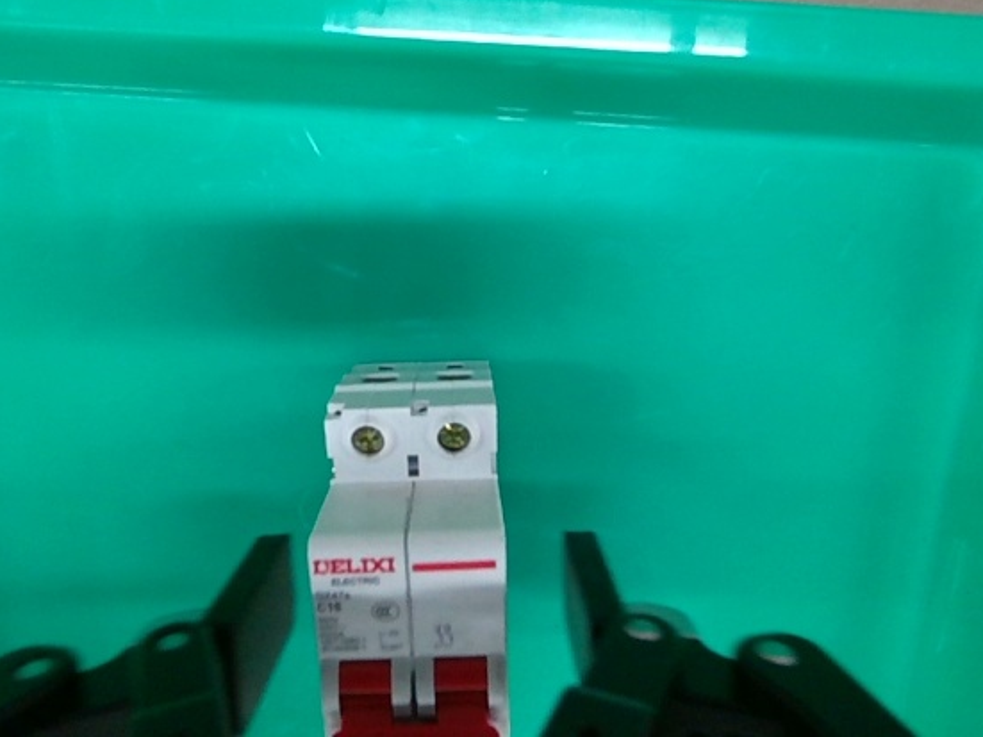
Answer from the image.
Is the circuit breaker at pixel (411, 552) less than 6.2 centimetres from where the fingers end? yes
